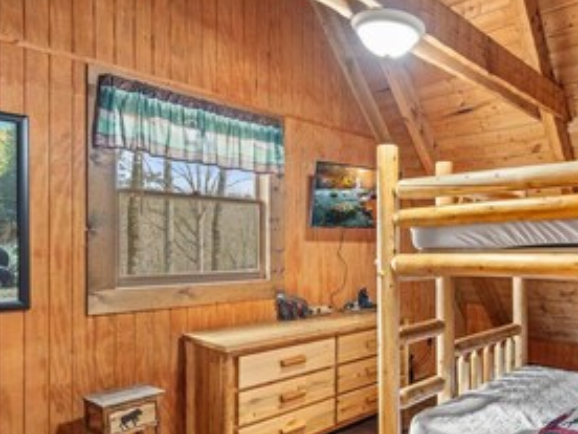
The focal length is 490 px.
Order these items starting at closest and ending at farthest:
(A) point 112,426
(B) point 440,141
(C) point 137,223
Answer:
(A) point 112,426 → (C) point 137,223 → (B) point 440,141

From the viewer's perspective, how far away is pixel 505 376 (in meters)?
2.74

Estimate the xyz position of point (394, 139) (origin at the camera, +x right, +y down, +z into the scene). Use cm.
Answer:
(103, -72, 457)

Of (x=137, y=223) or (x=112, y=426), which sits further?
(x=137, y=223)

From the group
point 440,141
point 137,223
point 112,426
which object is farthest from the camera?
point 440,141

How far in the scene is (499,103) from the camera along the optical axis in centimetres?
357

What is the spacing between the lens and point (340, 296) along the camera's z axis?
4340 millimetres

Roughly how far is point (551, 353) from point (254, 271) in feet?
9.81

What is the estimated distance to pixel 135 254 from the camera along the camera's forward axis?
11.3 feet

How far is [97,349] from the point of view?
10.7 feet

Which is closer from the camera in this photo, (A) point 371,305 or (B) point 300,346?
(B) point 300,346

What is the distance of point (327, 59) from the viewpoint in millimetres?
4337

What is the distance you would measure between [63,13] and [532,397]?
334cm

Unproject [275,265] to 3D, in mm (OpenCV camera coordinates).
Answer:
(-41, 385, 3962)

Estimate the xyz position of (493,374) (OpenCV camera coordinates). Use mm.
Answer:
(1341, 1041, 2930)

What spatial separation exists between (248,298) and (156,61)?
5.43ft

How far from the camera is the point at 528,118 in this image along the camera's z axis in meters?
3.47

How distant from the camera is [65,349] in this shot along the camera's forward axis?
3.16 m

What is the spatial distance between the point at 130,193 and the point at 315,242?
4.61 ft

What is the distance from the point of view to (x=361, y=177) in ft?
14.5

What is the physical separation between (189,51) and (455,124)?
6.65 ft

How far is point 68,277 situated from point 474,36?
8.62 ft

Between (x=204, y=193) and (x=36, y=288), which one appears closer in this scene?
(x=36, y=288)
